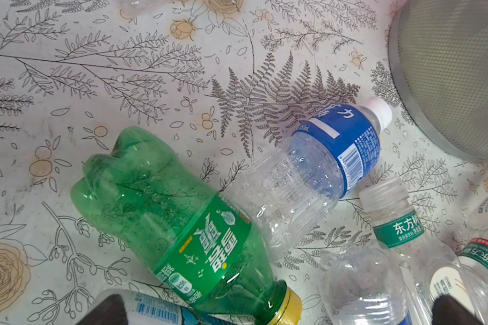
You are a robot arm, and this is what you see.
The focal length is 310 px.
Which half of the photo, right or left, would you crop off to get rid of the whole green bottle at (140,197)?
left
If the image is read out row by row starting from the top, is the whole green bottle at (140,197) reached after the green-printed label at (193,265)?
no
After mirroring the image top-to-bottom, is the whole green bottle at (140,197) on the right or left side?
left
